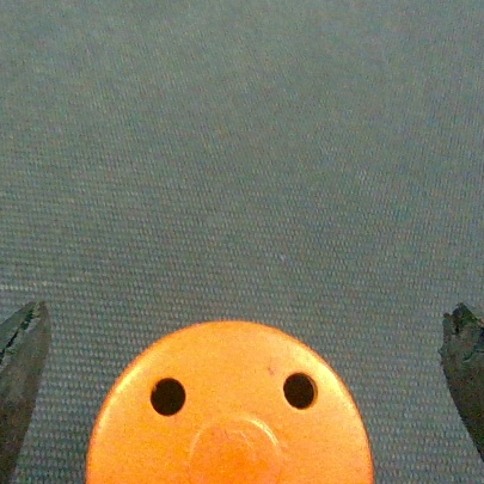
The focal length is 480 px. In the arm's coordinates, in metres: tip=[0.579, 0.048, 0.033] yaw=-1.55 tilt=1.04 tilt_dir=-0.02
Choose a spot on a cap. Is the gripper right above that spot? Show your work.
Cap: pixel (232, 405)
Going straight down, the gripper lands at: (213, 366)
Offset right in the image ≈ -0.004 m
Offset up in the image ≈ -0.020 m
Image right, in the arm's axes = (cos(yaw), sin(yaw)) = (cos(-1.55), sin(-1.55)) = (0.021, -1.000)
Image up, in the arm's axes = (-sin(yaw), cos(yaw)) = (1.000, 0.021)
Move = offset right * image right + offset up * image up = -0.004 * (0.021, -1.000) + (-0.020) * (1.000, 0.021) = (-0.020, 0.004) m
New position = tip + move = (0.579, 0.048) + (-0.020, 0.004) = (0.559, 0.052) m
Length of the move = sqrt((-0.020)^2 + 0.004^2) = 0.02040 m
Lined up (within 0.02 m)? 0.02040 >= 0.02, so no
